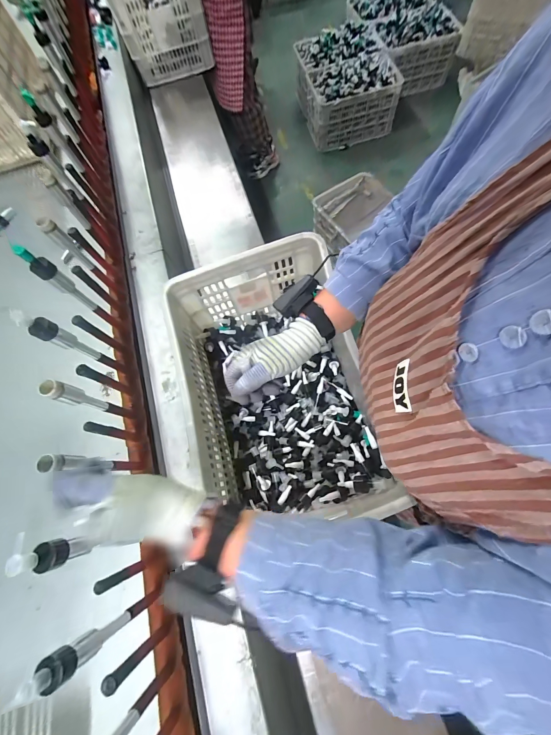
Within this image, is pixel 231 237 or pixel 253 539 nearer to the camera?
pixel 253 539

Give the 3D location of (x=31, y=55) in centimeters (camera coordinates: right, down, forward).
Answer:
(-73.3, -93.5, 89.2)

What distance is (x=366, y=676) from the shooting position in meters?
0.23

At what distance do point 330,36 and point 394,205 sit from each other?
2.13 m

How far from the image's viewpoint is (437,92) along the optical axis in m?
1.91

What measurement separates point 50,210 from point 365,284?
3.036 ft

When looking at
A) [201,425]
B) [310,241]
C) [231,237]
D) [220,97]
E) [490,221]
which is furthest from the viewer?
[220,97]

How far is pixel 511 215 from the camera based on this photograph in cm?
18.5

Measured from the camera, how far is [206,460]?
1.682 ft

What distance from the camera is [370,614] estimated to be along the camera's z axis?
240 millimetres

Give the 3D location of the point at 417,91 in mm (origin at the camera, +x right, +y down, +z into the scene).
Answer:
(894, -1746, 1859)

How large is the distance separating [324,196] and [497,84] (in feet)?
4.73

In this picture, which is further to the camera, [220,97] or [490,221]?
[220,97]

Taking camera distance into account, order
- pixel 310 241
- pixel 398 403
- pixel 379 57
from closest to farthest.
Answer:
1. pixel 398 403
2. pixel 310 241
3. pixel 379 57

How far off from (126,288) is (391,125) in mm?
2094

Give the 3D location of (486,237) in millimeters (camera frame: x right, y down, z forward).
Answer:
(145, -89, 201)

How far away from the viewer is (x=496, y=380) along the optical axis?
0.20m

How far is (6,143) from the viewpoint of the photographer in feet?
2.71

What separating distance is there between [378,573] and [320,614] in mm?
62

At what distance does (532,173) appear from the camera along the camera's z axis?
17.8 centimetres

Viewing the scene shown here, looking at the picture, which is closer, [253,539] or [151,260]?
[253,539]

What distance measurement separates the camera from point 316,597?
0.25 meters

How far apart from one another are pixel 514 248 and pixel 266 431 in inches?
22.59
